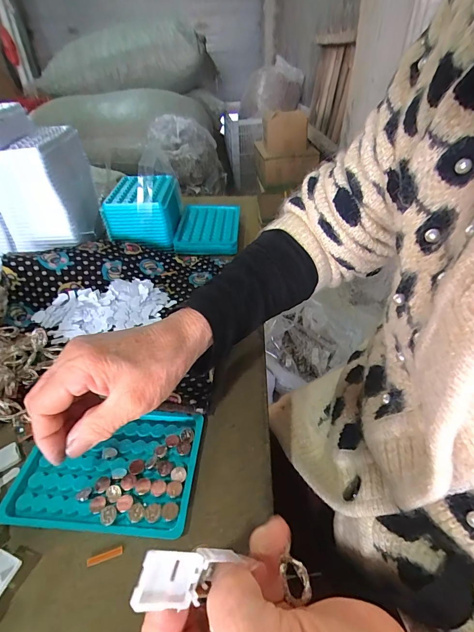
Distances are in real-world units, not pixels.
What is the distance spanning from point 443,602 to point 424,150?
0.902 feet

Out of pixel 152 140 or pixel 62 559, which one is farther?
pixel 152 140

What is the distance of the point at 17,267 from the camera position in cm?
40.2

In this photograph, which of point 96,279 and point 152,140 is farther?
point 152,140

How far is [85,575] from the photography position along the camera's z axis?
0.705 ft

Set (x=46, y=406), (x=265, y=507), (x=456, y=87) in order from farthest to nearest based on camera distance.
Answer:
(x=265, y=507) → (x=46, y=406) → (x=456, y=87)

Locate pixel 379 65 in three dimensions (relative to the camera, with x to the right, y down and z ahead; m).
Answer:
(0.521, -0.917, 1.254)

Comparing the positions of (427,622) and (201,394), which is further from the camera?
(201,394)

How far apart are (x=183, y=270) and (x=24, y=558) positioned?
0.338 metres

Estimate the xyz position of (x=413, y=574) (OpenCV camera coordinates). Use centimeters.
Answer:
(11.7, 17.1, 22.7)

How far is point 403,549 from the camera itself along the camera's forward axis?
0.759ft

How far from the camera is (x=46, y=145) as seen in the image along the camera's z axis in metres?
0.427

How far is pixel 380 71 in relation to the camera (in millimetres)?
1256

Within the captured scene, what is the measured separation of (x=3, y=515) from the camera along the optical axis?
0.235 m

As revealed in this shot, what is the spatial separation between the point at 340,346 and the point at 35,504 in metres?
0.939

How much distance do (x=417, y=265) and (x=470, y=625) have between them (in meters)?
0.215

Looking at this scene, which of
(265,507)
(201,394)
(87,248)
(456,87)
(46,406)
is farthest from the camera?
(87,248)

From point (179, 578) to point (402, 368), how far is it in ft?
0.565

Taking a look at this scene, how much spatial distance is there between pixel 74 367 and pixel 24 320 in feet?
0.795

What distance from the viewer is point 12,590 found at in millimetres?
209

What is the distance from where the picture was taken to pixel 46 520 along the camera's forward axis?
0.771 feet

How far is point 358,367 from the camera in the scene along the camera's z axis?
0.363 meters

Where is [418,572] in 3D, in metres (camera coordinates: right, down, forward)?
(0.119, 0.168, 0.225)
